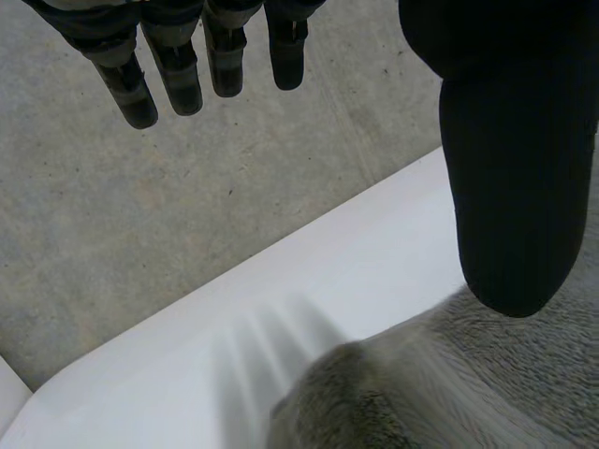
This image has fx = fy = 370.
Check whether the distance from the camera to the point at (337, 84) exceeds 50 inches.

no

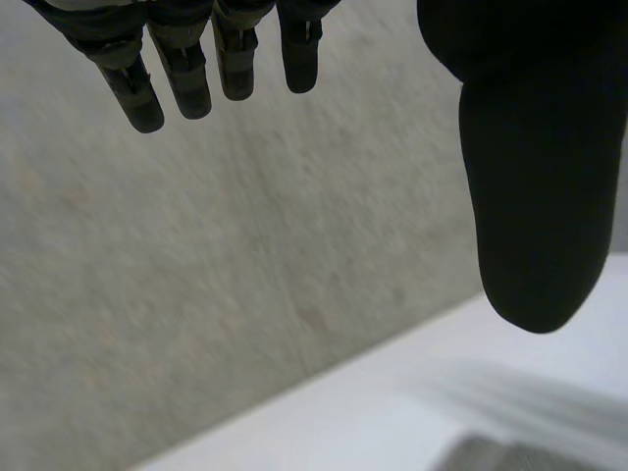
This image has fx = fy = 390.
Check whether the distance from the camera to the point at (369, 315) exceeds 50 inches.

no

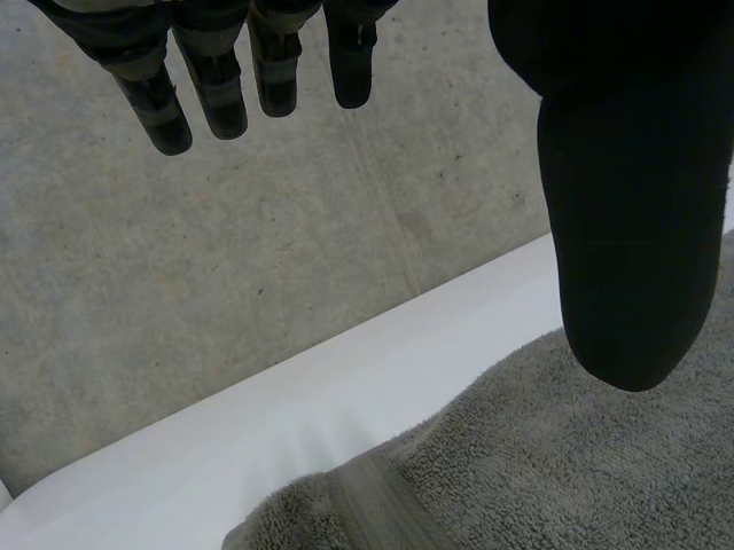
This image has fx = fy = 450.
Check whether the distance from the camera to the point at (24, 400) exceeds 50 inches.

no

